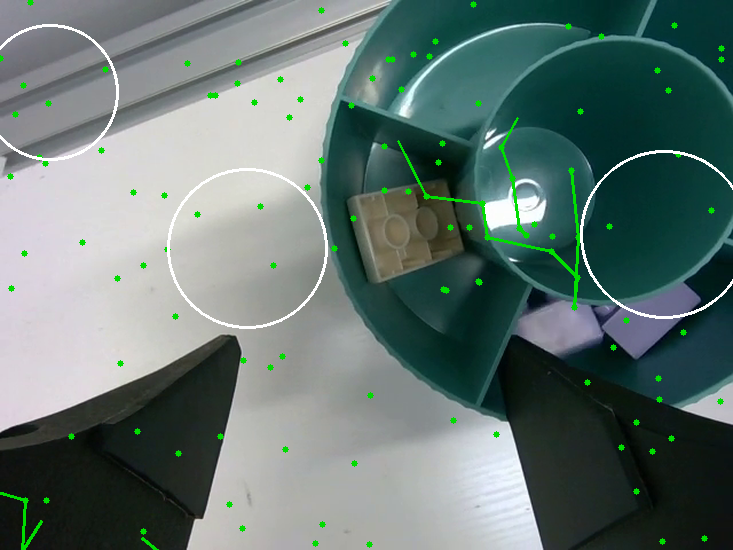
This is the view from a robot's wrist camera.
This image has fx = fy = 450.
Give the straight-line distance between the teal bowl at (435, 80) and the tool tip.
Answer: about 10.1 centimeters
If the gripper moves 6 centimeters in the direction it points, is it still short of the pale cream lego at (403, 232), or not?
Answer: no
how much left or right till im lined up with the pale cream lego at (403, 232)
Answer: 1.3 centimeters right
